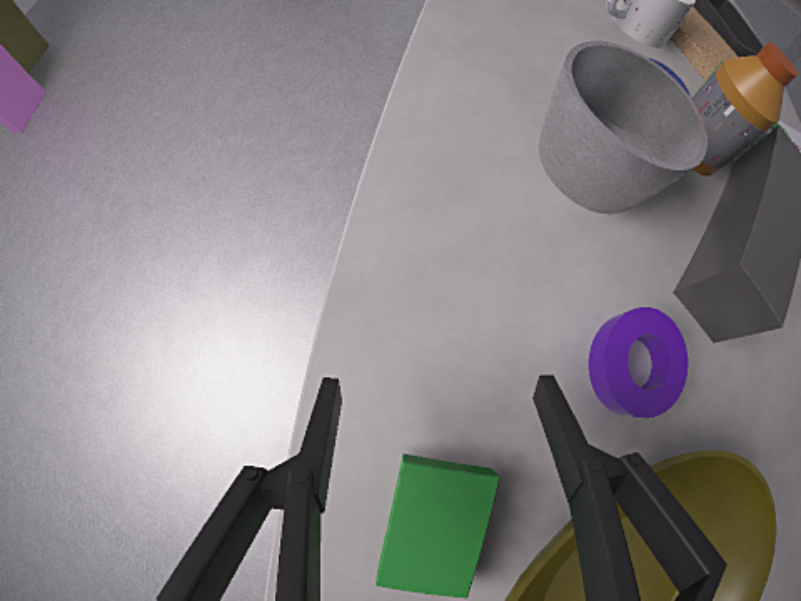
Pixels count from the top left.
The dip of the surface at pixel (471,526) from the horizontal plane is 0 degrees.
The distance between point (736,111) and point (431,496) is 12 in.
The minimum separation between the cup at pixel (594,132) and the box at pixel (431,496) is 7 in.
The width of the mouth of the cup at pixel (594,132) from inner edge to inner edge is 3 in.
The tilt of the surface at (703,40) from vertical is 89 degrees.
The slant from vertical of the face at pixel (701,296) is 0 degrees.
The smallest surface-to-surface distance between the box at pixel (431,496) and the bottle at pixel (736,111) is 11 in.
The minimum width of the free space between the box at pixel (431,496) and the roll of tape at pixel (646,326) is 3 in.
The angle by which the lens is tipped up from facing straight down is 13 degrees.
